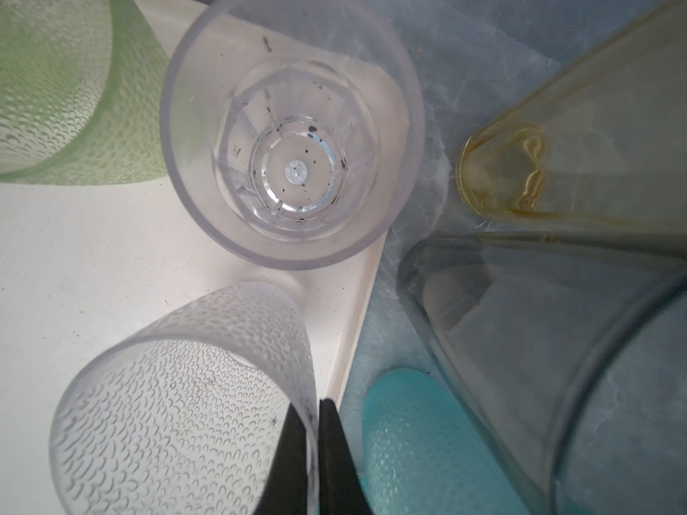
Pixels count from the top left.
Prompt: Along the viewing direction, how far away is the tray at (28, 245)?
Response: 15.7 cm

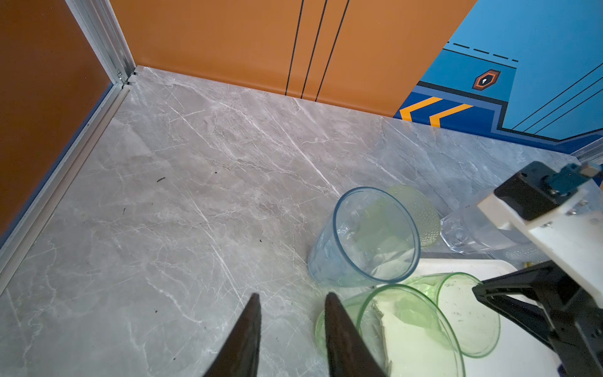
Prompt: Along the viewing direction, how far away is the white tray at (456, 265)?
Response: 34.6 cm

